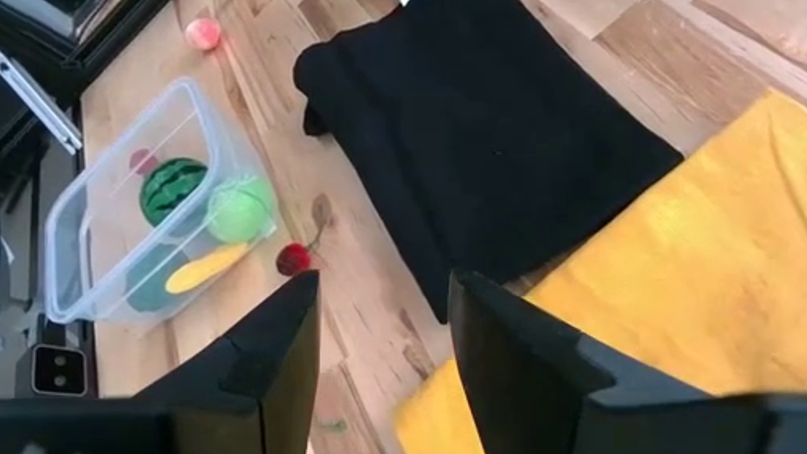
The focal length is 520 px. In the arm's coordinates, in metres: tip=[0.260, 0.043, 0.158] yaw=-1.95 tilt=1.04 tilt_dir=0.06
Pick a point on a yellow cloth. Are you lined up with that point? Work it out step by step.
Yellow cloth: at (702, 285)
Spot straight below the gripper: (585, 400)
Offset right in the picture ≈ 0.057 m
Offset up in the picture ≈ 0.039 m
Picture right, in the arm's axes = (cos(yaw), sin(yaw)) = (cos(-1.95), sin(-1.95)) = (-0.370, -0.929)
Picture up, in the arm's axes = (-sin(yaw), cos(yaw)) = (0.929, -0.370)
Move = offset right × picture right + offset up × picture up = 0.057 × (-0.370, -0.929) + 0.039 × (0.929, -0.370) = (0.015, -0.067) m
Goal = tip + move = (0.260, 0.043) + (0.015, -0.067) = (0.275, -0.024) m
Distance to move = √(0.015² + (-0.067)²) = 0.069 m
Lined up (within 0.02 m)? 0.069 ≥ 0.02, so no
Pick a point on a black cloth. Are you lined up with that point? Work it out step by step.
Black cloth: at (503, 158)
Spot straight below the gripper: (585, 400)
Offset right in the picture ≈ -0.011 m
Offset up in the picture ≈ 0.126 m
Picture right, in the arm's axes = (cos(yaw), sin(yaw)) = (cos(-1.95), sin(-1.95)) = (-0.370, -0.929)
Picture up, in the arm's axes = (-sin(yaw), cos(yaw)) = (0.929, -0.370)
Move = offset right × picture right + offset up × picture up = -0.011 × (-0.370, -0.929) + 0.126 × (0.929, -0.370) = (0.121, -0.036) m
Goal = tip + move = (0.260, 0.043) + (0.121, -0.036) = (0.381, 0.007) m
Distance to move = √(0.121² + (-0.036)²) = 0.126 m
Lined up (within 0.02 m)? 0.126 ≥ 0.02, so no
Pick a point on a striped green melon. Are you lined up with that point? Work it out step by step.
Striped green melon: at (175, 177)
Spot straight below the gripper: (585, 400)
Offset right in the picture ≈ -0.234 m
Offset up in the picture ≈ 0.168 m
Picture right, in the arm's axes = (cos(yaw), sin(yaw)) = (cos(-1.95), sin(-1.95)) = (-0.370, -0.929)
Picture up, in the arm's axes = (-sin(yaw), cos(yaw)) = (0.929, -0.370)
Move = offset right × picture right + offset up × picture up = -0.234 × (-0.370, -0.929) + 0.168 × (0.929, -0.370) = (0.243, 0.155) m
Goal = tip + move = (0.260, 0.043) + (0.243, 0.155) = (0.503, 0.198) m
Distance to move = √(0.243² + 0.155²) = 0.288 m
Lined up (within 0.02 m)? 0.288 ≥ 0.02, so no
